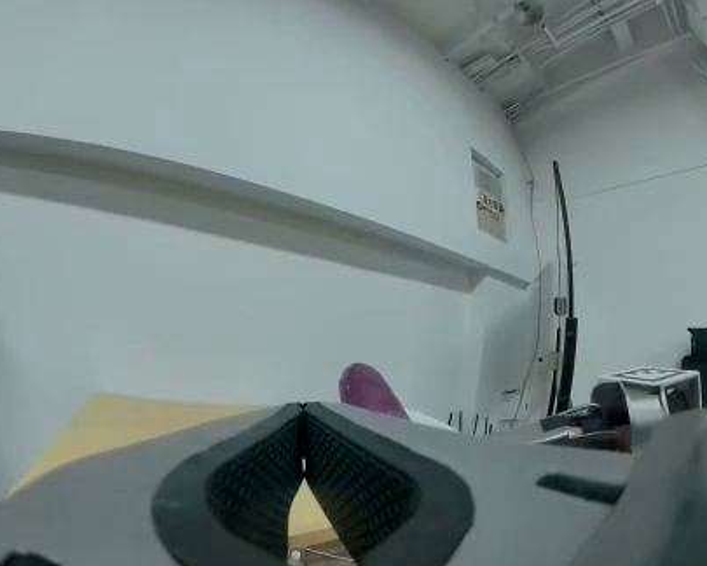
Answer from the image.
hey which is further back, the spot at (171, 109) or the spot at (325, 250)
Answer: spot at (325, 250)
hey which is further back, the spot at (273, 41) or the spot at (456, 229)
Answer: spot at (456, 229)
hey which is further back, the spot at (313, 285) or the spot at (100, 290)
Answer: spot at (313, 285)
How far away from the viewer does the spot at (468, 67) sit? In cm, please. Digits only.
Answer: 168.6
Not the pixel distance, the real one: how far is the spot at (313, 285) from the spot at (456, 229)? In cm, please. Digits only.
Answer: 79.5
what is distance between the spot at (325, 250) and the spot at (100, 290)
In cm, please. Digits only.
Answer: 81.5
